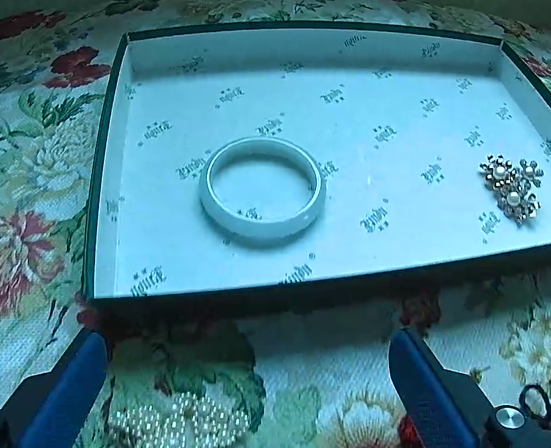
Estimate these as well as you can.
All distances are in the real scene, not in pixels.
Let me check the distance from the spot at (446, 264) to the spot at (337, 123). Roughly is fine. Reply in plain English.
Somewhere around 134 millimetres.
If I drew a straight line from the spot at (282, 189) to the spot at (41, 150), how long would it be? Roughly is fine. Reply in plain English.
Just about 163 millimetres.
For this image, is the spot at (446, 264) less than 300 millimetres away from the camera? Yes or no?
yes
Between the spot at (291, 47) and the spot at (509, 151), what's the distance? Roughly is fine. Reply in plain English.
My estimate is 185 millimetres.
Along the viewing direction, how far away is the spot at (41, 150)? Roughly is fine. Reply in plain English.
243 millimetres from the camera.
